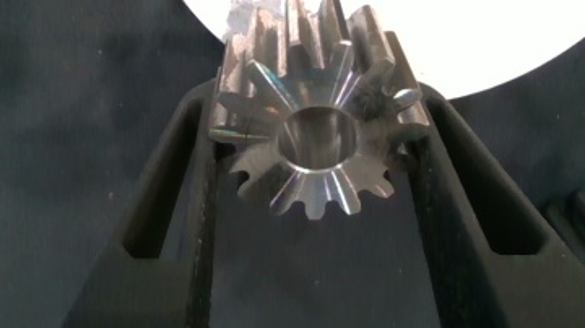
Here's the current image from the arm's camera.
- deeper of pixel <376, 192> and pixel <197, 228>: pixel <376, 192>
- sensor-to-silvery metal toothed gear @ <312, 129> distance (inches): 4.1
- line length pixel <514, 20> to the silvery metal toothed gear @ <312, 129> (inches): 2.9
- farther item, pixel <514, 262> vs pixel <333, 283>: pixel <333, 283>
- viewer distance to pixel <286, 254> (inches): 7.6
- Distance (pixel <514, 262>, pixel <197, 228>) (inches): 1.8
- sensor-to-pixel <272, 52> distance (inches): 3.9
- lens-to-pixel <514, 20> distance (inches): 5.5
